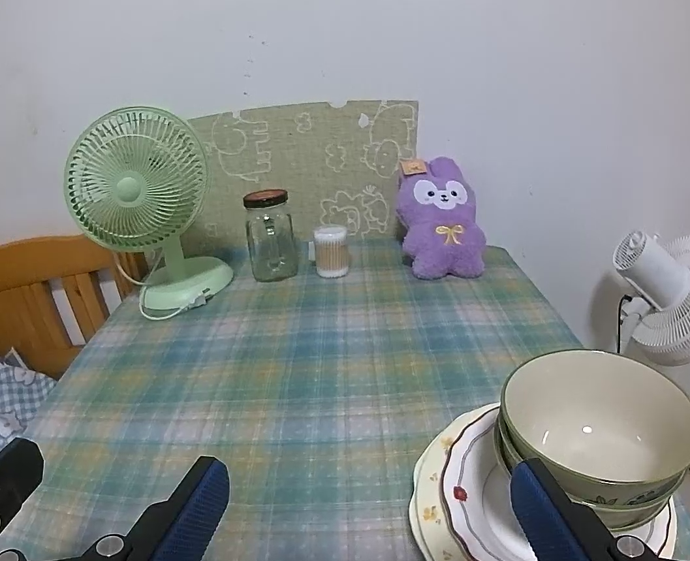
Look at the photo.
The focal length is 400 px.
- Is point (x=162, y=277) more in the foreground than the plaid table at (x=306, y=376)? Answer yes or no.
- No
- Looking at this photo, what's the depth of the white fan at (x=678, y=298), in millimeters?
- About 567 mm
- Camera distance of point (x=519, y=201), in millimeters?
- About 728 mm
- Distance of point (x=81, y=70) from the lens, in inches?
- About 23 in
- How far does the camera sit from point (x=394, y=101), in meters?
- About 0.66 m
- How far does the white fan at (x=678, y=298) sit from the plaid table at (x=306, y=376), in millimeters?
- About 688 mm
